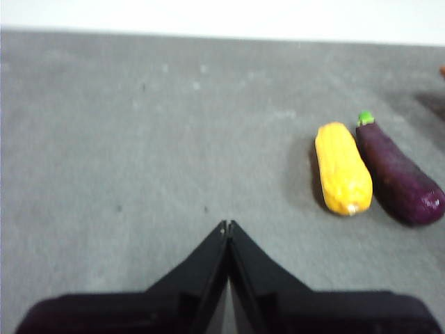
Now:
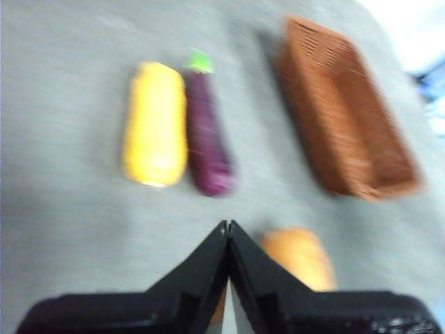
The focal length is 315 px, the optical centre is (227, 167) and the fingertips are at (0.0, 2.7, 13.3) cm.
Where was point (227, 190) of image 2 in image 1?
[435, 210]
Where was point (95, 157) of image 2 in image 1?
[295, 199]
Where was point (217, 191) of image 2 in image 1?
[425, 213]
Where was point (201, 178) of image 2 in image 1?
[402, 204]
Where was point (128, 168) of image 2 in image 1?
[326, 199]
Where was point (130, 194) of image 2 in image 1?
[333, 226]
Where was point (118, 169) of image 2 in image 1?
[316, 207]
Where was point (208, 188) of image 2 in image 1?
[413, 212]
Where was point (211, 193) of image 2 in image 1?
[416, 221]
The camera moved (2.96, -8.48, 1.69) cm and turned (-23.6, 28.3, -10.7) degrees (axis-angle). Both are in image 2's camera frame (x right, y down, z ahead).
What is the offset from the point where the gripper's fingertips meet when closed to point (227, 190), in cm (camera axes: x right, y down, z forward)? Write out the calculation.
Same point in image 1: (435, 210)
Lens distortion: small
With the camera's turn undone = (435, 210) rotated by (23.6, -28.3, 10.7) degrees = (258, 99)
Parallax in y = 99 - 190 = -91 px
Pixels from centre = 99 - 167 = -68 px
Depth = (focal length · move down - pixels from centre · move ahead) / parallax = (315 · (-8.48) - (-68) · 1.69) / (-91) = (-2671.2 - (-114.92)) / (-91) = -2556.28 / (-91) = 28.1 cm
Right of the camera = (x - centre x) · depth / focal length = (227 - 227) · 28.1 / 315 = 0.0 cm
Down from the camera = (y - centre y) · depth / focal length = (190 - 167) · 28.1 / 315 = 2.1 cm
From the fingertips = (right, down, depth) - fingertips = (0.0, 2.1, 28.1) - (0.0, 2.7, 13.3) = (0.0, -0.6, 14.8) cm
Would closing now pinch that exact spot? no
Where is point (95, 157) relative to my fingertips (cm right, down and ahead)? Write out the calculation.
Same point in image 1: (295, 199)
Lens distortion: small
With the camera's turn undone = (295, 199) rotated by (23.6, -28.3, 10.7) degrees = (140, 61)
Parallax in y = 61 - 157 = -96 px
Pixels from centre = 61 - 167 = -106 px
Depth = (focal length · move down - pixels from centre · move ahead) / parallax = (315 · (-8.48) - (-106) · 1.69) / (-96) = (-2671.2 - (-179.14)) / (-96) = -2492.06 / (-96) = 26.0 cm
Right of the camera = (x - centre x) · depth / focal length = (95 - 227) · 26.0 / 315 = -10.9 cm
Down from the camera = (y - centre y) · depth / focal length = (157 - 167) · 26.0 / 315 = -0.8 cm
From the fingertips = (right, down, depth) - fingertips = (-10.9, -0.8, 26.0) - (0.0, 2.7, 13.3) = (-10.9, -3.5, 12.7) cm
Would closing now pinch that exact spot? no
